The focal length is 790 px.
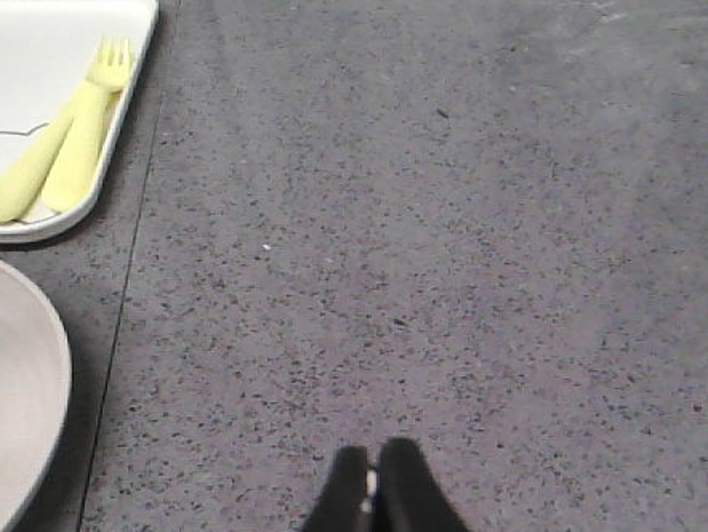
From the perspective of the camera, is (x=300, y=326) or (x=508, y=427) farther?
(x=300, y=326)

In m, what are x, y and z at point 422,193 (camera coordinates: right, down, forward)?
(0.037, -0.039, 0.425)

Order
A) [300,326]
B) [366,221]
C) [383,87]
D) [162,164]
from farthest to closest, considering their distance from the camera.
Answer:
[383,87] → [162,164] → [366,221] → [300,326]

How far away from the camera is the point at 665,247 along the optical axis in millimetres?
394

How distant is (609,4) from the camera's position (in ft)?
1.950

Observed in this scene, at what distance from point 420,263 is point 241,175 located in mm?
117

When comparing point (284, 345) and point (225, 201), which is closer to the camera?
point (284, 345)

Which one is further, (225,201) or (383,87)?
(383,87)

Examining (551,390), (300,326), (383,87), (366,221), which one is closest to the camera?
(551,390)

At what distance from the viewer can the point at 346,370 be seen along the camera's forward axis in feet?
1.097

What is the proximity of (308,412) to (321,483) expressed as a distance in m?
0.033

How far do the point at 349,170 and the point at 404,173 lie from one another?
0.099 feet

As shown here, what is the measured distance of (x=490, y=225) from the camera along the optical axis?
0.406 metres

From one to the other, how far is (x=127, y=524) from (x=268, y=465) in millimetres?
54

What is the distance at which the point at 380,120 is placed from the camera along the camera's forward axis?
1.561 feet

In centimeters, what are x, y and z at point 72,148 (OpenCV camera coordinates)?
(-14.9, -6.2, 42.6)

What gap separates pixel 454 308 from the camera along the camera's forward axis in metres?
0.362

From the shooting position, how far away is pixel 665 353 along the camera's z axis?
0.343 m

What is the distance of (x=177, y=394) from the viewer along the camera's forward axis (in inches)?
12.80

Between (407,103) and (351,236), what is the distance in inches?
5.17

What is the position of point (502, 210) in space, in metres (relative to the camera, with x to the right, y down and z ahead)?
(0.078, -0.029, 0.414)

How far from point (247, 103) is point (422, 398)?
0.801 ft

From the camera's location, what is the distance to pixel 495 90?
1.653 feet
